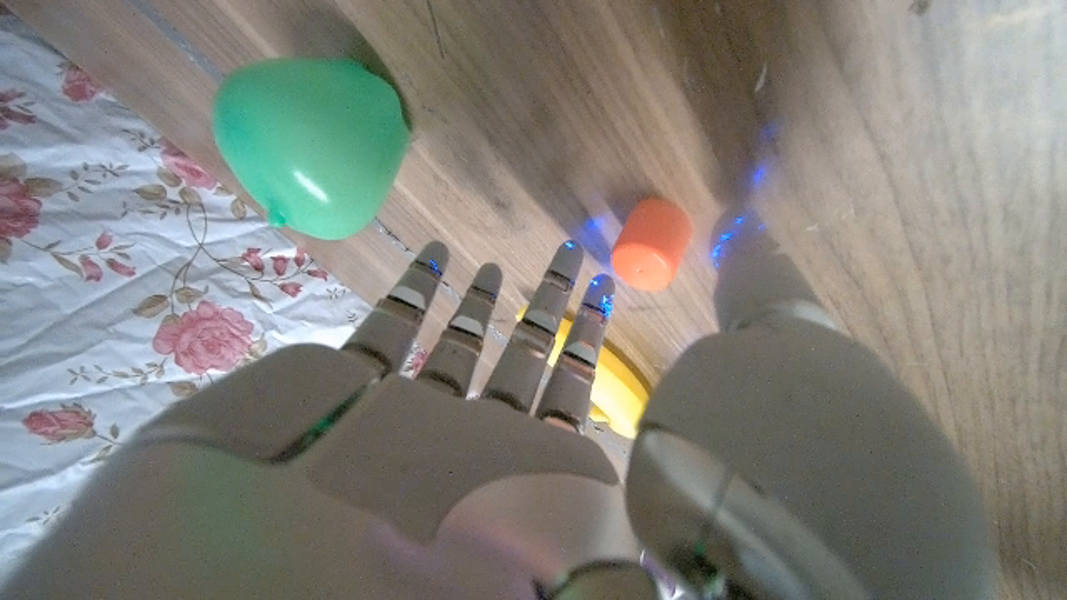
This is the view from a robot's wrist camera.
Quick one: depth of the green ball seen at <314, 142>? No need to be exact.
15 centimeters

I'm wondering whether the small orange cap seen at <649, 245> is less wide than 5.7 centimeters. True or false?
true

